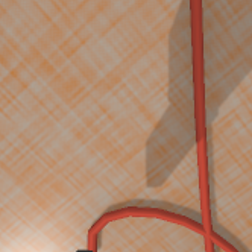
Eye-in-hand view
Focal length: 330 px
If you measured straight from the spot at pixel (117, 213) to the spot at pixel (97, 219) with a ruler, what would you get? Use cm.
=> Just about 1.4 cm.
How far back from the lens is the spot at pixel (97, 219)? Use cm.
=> It's 17.7 cm away.
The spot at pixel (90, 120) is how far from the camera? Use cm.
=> The spot at pixel (90, 120) sits about 16.6 cm away.
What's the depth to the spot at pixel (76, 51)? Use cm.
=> It's 16.0 cm away.
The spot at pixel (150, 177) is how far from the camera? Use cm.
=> Approximately 16.8 cm.
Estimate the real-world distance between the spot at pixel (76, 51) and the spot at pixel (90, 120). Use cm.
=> It comes to 3.1 cm.
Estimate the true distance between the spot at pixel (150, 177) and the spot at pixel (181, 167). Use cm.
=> Straight line: 1.6 cm.
